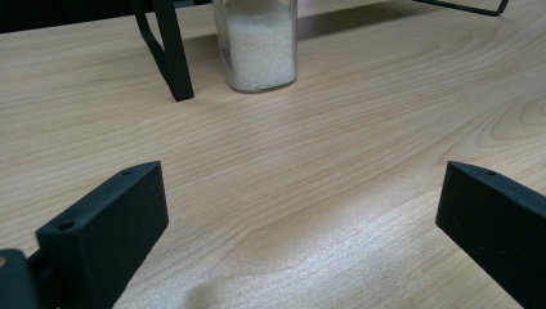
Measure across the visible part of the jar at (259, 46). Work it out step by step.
Real size ≈ 7.7 cm
Endpoints: (219, 46), (295, 46)
Apparent size = 295 - 219 = 76 px
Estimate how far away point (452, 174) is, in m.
0.089
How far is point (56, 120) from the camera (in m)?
0.265
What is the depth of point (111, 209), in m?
0.066
